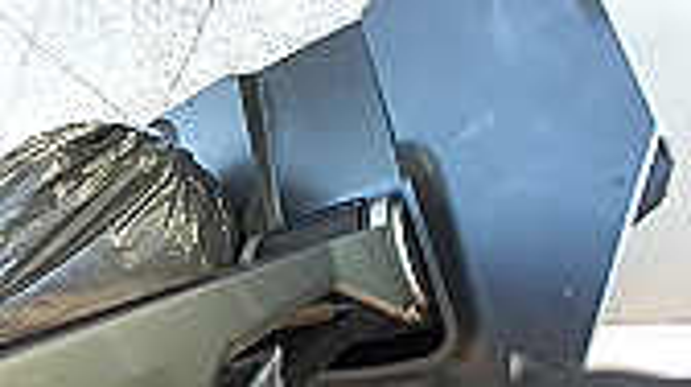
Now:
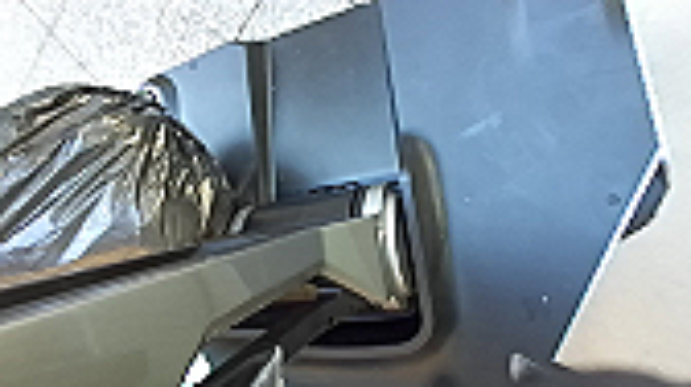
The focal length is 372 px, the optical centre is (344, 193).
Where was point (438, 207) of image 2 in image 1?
[443, 211]
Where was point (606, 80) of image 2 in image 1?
[593, 67]
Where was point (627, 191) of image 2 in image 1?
[631, 172]
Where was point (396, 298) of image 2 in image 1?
[416, 309]
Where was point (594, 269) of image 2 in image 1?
[612, 254]
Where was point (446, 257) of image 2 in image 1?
[459, 261]
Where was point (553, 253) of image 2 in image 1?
[567, 244]
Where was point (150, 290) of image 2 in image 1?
[165, 311]
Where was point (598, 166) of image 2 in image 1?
[598, 152]
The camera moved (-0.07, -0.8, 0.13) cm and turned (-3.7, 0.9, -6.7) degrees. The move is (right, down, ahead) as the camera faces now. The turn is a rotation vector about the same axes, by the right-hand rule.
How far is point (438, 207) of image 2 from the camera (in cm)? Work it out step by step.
Match in image 1: (443, 211)
Lens distortion: small
Corrected for the turn = (443, 211) rotated by (3.7, -0.9, 6.7) degrees = (435, 198)
Disparity in y = 198 - 207 = -9 px, too small to triangulate
Depth by eye ≈ 38.4 cm
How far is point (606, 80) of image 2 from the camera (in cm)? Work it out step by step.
Match in image 1: (593, 67)
Lens distortion: small
Corrected for the turn = (593, 67) rotated by (3.7, -0.9, 6.7) degrees = (604, 71)
Disparity in y = 71 - 80 = -9 px, too small to triangulate
Depth by eye ≈ 34.7 cm
